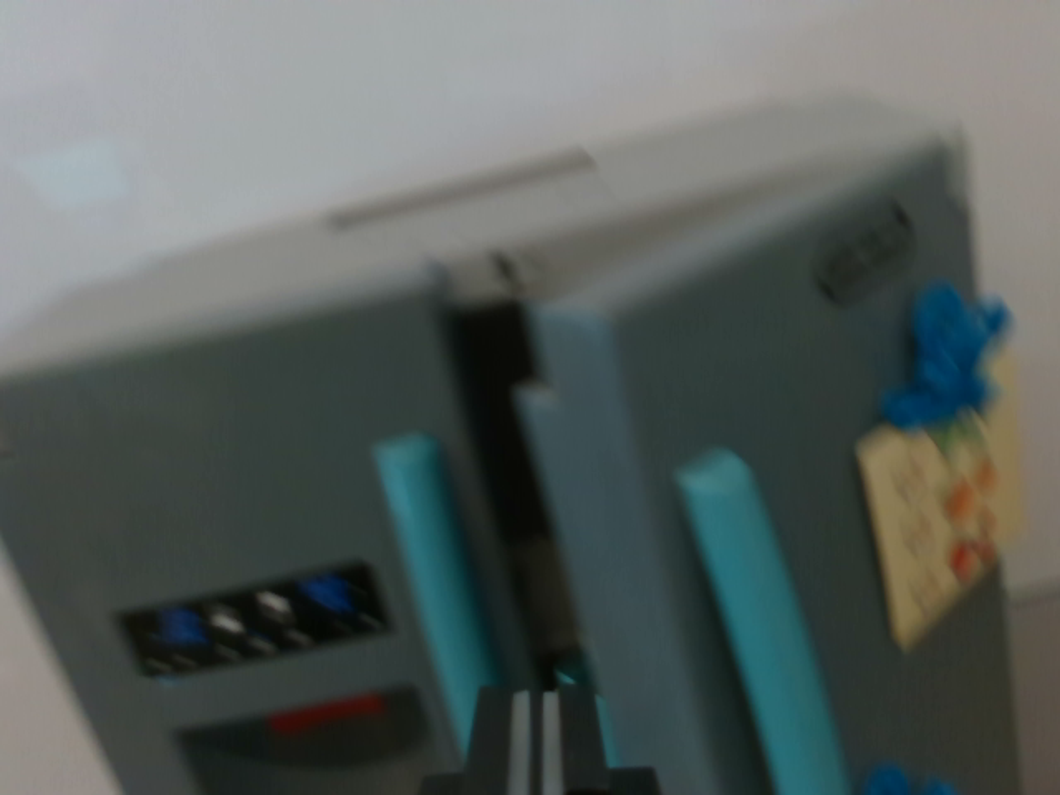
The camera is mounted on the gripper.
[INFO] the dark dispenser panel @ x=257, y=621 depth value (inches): 12.5
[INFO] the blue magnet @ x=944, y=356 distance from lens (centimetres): 30.0
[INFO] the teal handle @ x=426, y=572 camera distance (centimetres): 30.1
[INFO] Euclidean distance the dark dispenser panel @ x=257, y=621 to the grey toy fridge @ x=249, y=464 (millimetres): 53
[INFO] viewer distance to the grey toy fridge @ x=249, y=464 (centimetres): 30.0
